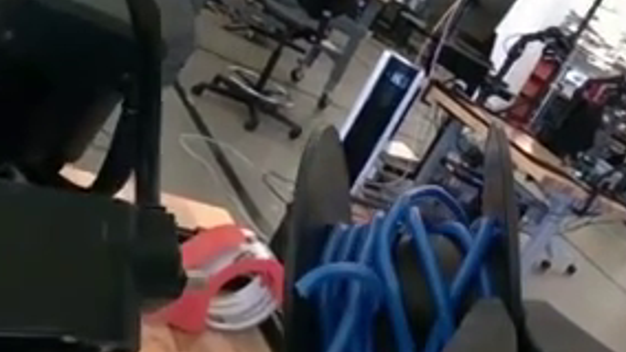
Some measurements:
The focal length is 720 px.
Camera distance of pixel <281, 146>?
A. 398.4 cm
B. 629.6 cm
A.
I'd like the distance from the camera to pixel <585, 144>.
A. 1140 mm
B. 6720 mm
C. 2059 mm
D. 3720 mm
D.
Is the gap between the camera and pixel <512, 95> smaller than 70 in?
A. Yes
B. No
B.
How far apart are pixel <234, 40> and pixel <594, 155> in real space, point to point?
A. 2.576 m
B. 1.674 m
A.
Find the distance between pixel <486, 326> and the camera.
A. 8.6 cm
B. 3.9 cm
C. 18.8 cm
A.
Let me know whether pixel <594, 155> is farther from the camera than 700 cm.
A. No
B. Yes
A.
